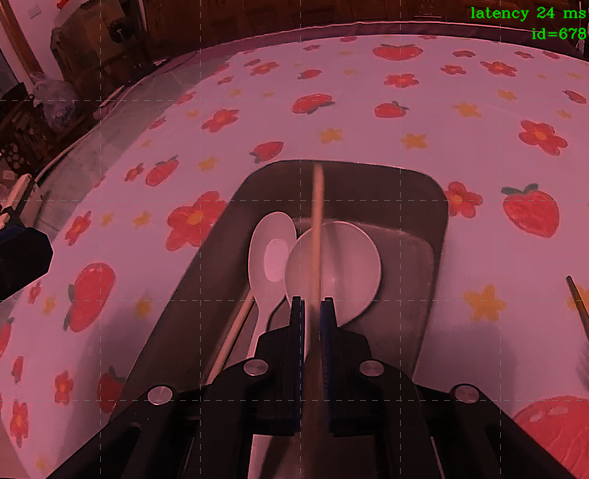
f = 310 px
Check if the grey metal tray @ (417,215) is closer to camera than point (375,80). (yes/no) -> yes
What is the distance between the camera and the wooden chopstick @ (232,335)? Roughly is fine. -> about 181 mm
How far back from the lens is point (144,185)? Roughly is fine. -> about 344 mm
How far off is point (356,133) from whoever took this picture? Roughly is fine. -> about 283 mm
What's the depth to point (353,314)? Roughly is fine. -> about 163 mm
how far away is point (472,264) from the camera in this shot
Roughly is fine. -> about 169 mm
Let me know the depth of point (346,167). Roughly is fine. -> about 175 mm
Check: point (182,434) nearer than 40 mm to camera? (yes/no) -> no
